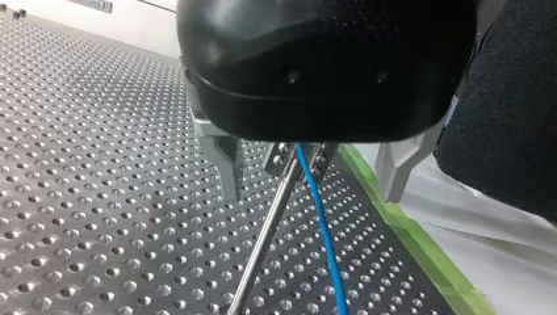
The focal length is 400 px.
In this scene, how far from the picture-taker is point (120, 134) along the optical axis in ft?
1.328

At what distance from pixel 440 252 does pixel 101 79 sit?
467mm

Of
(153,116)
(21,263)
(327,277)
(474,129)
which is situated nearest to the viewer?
(21,263)

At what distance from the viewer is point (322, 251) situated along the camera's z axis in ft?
1.130

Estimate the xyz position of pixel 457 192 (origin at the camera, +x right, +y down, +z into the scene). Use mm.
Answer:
(302, 39, 693)

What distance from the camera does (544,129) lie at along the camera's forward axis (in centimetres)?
70.2

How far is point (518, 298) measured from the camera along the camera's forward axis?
15.45 inches

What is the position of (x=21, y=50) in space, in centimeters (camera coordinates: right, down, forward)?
(-34.0, -15.6, 51.9)

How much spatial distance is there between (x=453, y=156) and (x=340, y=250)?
57.5 cm

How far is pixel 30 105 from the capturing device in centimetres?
39.1

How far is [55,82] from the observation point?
1.534 feet

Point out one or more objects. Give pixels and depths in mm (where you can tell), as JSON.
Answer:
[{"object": "blue cable", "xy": [322, 230]}, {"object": "thin upright post", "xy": [296, 158], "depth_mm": 191}]

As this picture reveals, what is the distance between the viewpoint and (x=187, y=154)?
41.7 cm

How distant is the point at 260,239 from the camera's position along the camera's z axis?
21.1cm

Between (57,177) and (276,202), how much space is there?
196mm

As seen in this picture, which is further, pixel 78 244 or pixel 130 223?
pixel 130 223

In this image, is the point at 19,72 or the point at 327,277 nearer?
the point at 327,277

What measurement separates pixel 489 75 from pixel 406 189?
0.385m
